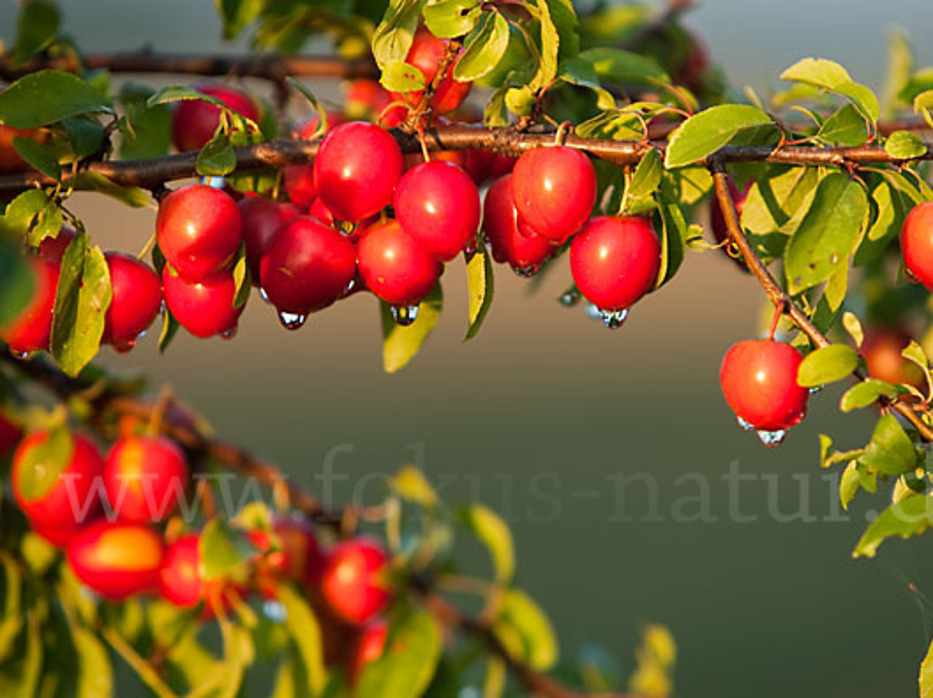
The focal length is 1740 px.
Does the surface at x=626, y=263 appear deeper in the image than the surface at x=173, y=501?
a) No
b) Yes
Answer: a) No
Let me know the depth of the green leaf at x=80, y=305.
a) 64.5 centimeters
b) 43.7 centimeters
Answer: b) 43.7 centimeters
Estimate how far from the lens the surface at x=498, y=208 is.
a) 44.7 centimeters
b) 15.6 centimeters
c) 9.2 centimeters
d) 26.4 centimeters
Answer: a) 44.7 centimeters
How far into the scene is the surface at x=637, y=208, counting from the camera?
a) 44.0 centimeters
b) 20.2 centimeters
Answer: a) 44.0 centimeters
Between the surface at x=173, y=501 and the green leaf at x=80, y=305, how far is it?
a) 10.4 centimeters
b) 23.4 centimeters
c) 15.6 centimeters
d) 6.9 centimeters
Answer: c) 15.6 centimeters
